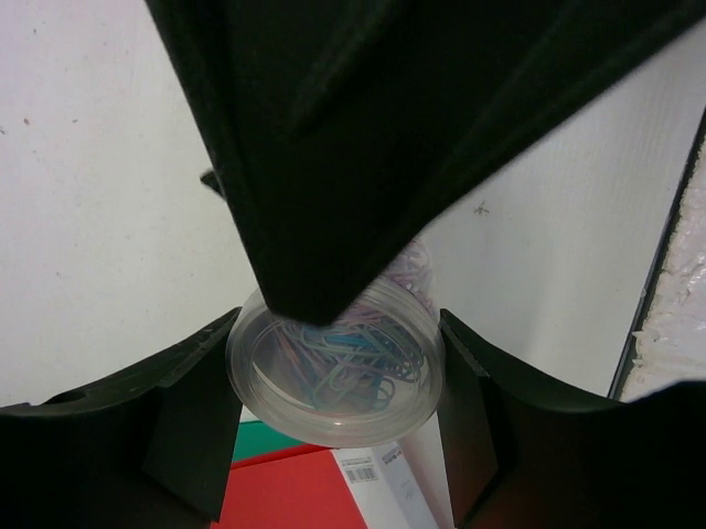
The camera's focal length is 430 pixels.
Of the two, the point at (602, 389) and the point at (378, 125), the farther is the point at (602, 389).
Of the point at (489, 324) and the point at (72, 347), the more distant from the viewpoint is the point at (72, 347).
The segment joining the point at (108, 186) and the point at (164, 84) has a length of 4 inches.
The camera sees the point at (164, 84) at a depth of 13 inches.
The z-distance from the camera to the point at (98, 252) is 14 inches.
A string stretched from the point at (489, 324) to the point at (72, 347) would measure 14 inches.
